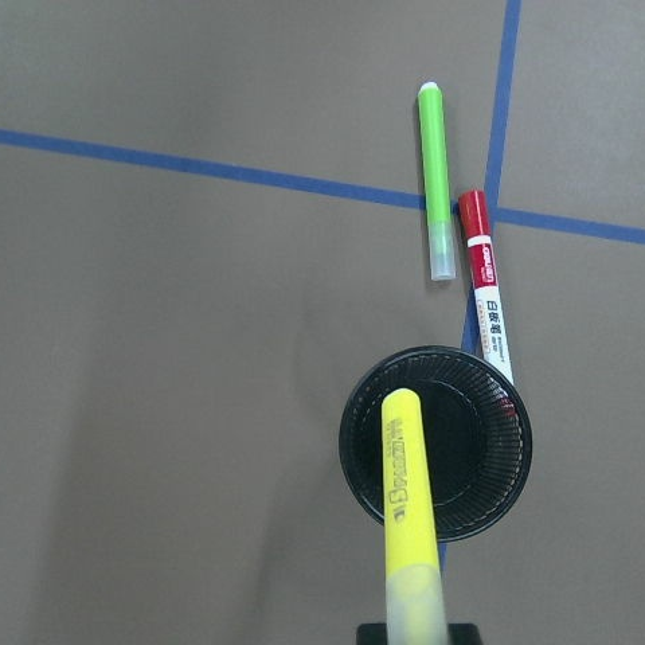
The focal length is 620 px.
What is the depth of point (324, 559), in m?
0.38
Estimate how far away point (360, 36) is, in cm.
43.6
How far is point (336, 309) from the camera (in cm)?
40.2
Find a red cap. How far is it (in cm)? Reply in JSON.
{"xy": [472, 202], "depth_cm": 40.0}
